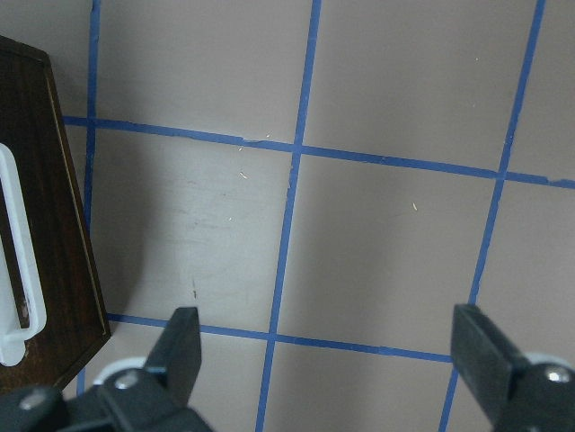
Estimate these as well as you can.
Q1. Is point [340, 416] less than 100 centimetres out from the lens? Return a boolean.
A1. true

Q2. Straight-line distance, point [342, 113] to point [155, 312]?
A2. 32.9 centimetres

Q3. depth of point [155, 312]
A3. 52.1 centimetres

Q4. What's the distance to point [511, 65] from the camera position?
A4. 45.9 centimetres

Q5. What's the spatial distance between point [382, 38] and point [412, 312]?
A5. 32.2 centimetres

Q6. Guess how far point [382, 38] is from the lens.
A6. 45.6 centimetres

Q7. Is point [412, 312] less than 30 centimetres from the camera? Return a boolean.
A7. false

